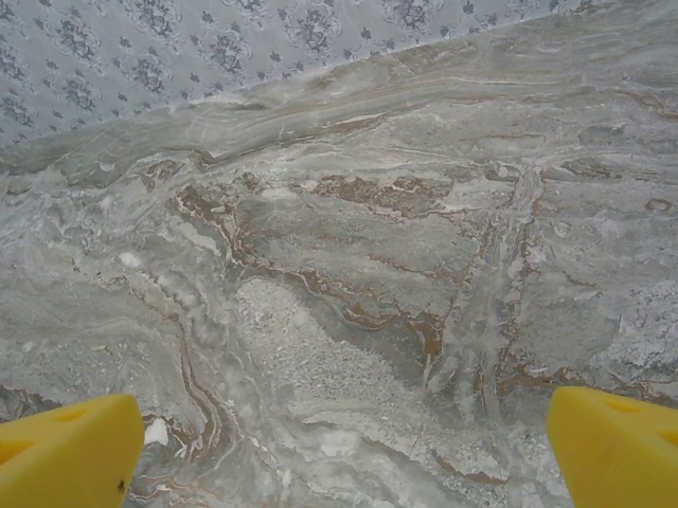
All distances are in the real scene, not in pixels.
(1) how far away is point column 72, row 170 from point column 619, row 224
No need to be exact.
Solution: 59 centimetres.
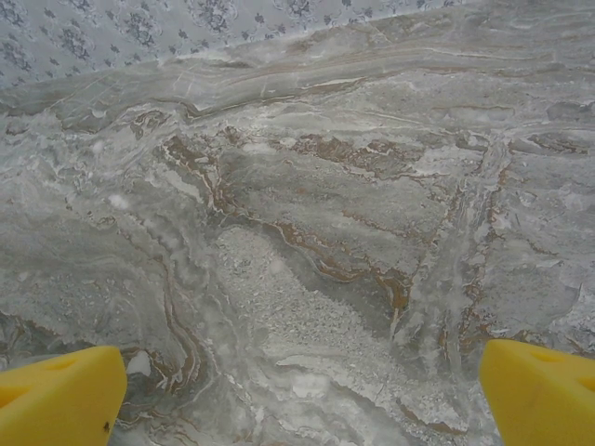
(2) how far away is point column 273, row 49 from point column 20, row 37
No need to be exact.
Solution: 40 centimetres.
